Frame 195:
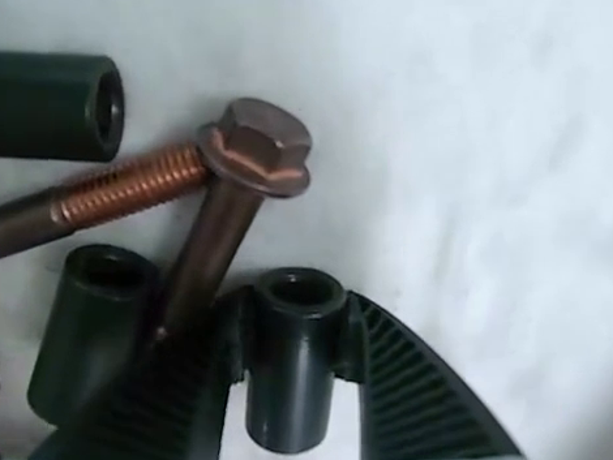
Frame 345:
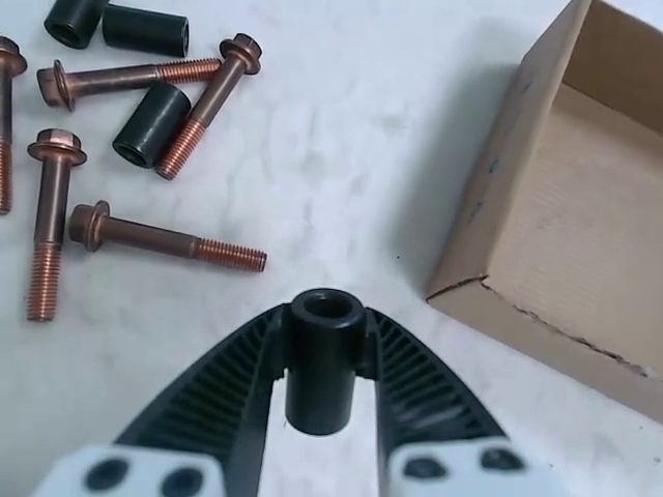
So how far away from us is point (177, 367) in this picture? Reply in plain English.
18.1 cm, roughly.
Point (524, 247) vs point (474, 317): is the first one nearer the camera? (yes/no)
No.
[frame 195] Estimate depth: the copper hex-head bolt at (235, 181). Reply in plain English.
10.2 cm, roughly.
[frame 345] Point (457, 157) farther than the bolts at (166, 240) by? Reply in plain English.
Approximately 4.8 cm.
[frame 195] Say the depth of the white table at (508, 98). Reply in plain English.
10.3 cm or so.
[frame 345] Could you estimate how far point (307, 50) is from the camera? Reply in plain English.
About 23.3 cm.
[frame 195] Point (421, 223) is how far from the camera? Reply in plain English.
Depth: 11.6 cm.
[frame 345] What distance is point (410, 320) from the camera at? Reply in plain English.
It's 20.3 cm away.
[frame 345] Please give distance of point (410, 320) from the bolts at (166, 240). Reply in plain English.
That's roughly 10.6 cm.
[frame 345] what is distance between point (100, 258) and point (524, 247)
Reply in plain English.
About 18.6 cm, straight-line.
